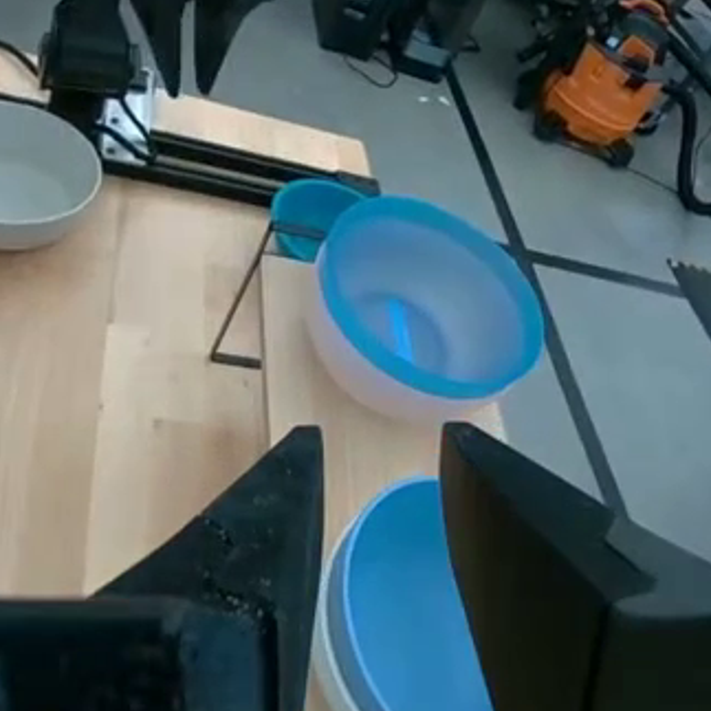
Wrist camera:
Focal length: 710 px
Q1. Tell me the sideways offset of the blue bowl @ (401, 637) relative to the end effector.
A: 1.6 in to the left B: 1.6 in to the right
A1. B

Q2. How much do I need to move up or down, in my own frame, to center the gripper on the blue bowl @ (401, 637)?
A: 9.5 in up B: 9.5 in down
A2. B

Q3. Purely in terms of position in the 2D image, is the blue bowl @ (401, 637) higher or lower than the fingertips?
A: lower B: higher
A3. A

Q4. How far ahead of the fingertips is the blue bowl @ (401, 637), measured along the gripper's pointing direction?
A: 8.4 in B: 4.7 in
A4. A

